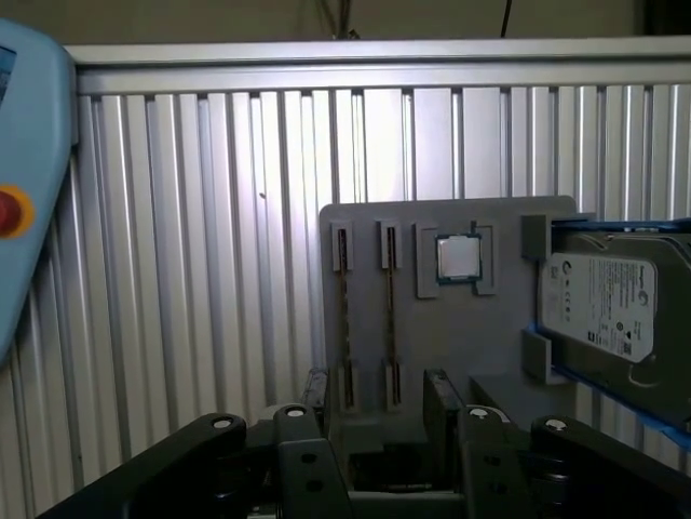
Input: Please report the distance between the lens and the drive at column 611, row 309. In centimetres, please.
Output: 25.7 centimetres, roughly.
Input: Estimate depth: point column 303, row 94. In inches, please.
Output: About 13.0 inches from the camera.
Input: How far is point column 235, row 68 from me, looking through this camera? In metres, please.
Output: Close to 0.325 metres.
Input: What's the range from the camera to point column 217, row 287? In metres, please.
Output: Roughly 0.338 metres.
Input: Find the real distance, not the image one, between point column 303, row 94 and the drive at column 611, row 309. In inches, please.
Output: 10.3 inches or so.
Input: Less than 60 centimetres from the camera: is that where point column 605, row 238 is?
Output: yes
